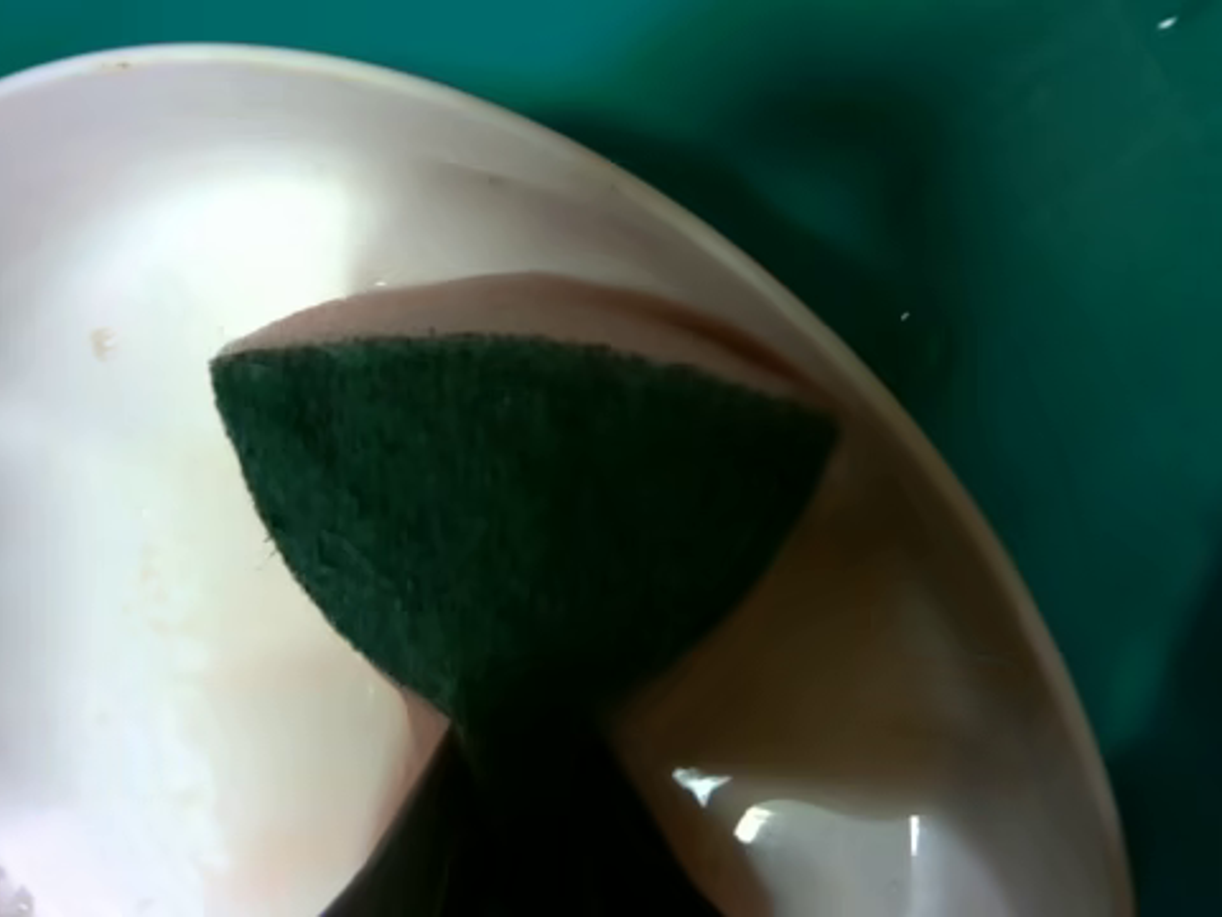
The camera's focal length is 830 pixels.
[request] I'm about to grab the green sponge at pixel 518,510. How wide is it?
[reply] 0.051 m
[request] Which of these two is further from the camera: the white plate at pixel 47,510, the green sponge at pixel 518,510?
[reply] the white plate
